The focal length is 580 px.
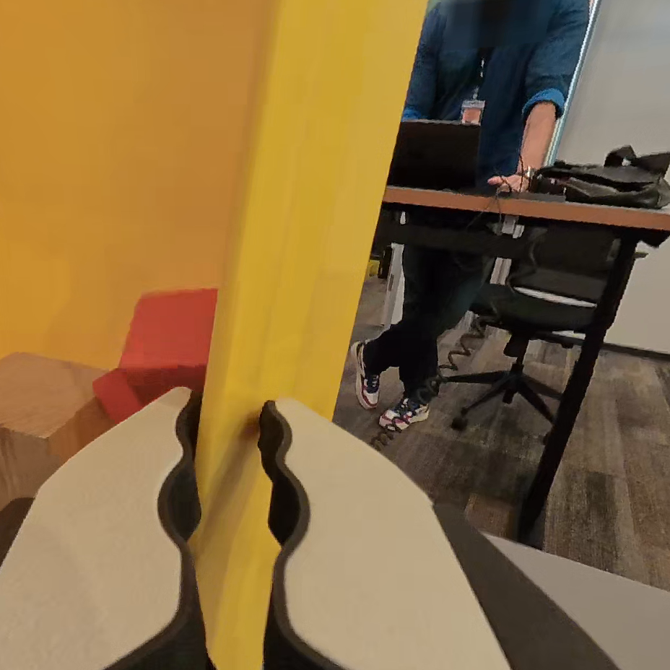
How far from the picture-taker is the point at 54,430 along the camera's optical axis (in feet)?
0.57

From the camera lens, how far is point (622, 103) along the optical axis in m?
4.13

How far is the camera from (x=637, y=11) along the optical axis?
4053mm

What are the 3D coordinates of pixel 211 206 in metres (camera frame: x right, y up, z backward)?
(-0.044, 0.041, -0.202)

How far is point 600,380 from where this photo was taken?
3690 mm

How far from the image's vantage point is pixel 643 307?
4.28 meters

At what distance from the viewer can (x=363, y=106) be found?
0.463 feet

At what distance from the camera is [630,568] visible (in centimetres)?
178.3

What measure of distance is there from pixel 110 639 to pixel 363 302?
200.53 inches

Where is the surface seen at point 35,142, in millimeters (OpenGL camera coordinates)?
(-116, 71, -222)

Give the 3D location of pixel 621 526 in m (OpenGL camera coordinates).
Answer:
(0.922, -0.657, -2.027)

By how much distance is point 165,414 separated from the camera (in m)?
0.11

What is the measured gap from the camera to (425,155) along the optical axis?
174.5 cm
